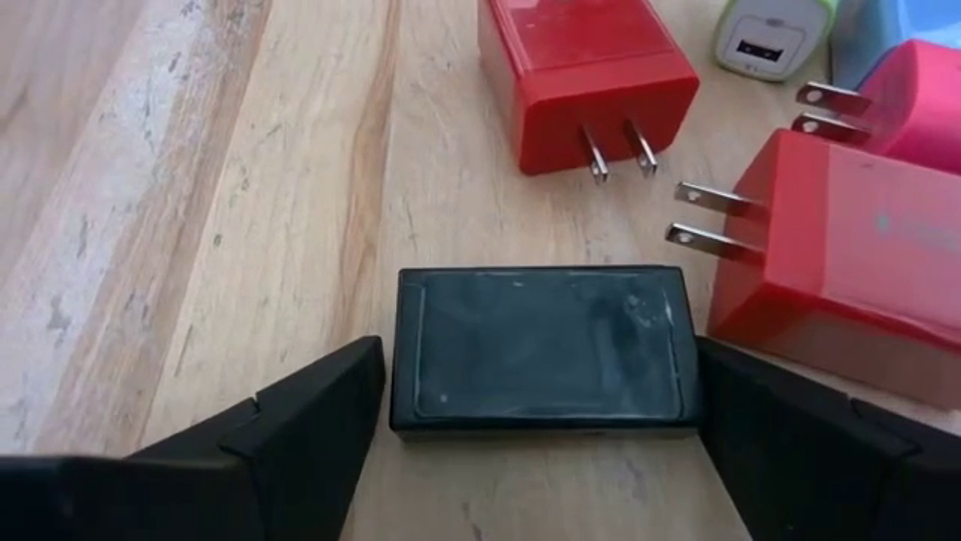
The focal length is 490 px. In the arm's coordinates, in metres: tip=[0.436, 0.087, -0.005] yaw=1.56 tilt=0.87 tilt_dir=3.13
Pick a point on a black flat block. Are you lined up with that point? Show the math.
Black flat block: at (544, 349)
Where the gripper would land if lowered vertically: (529, 353)
Gap right in the image ≈ 0.002 m
Gap up in the image ≈ -0.004 m
Image right, in the arm's axes = (cos(yaw), sin(yaw)) = (cos(1.56), sin(1.56)) = (0.011, 1.000)
Image up, in the arm's axes = (-sin(yaw), cos(yaw)) = (-1.000, 0.011)
Move = gap right × image right + gap up × image up = 0.002 × (0.011, 1.000) + (-0.004) × (-1.000, 0.011) = (0.004, 0.002) m
Target = tip + move = (0.436, 0.087) + (0.004, 0.002) = (0.440, 0.089) m
Length of the move = √(0.004² + 0.002²) = 0.004 m
Lined up (within 0.02 m)? 0.004 < 0.02, so yes
